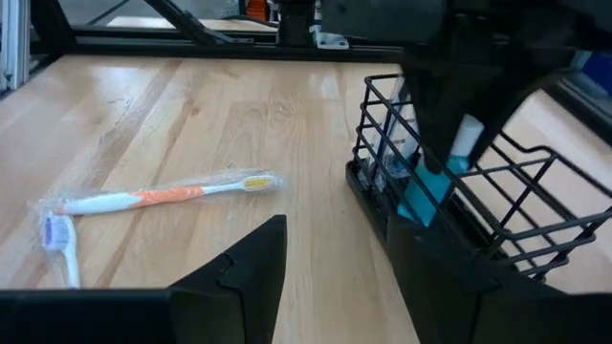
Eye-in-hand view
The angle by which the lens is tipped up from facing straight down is 47 deg.
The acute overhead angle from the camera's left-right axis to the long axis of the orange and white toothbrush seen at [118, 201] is 13 deg.
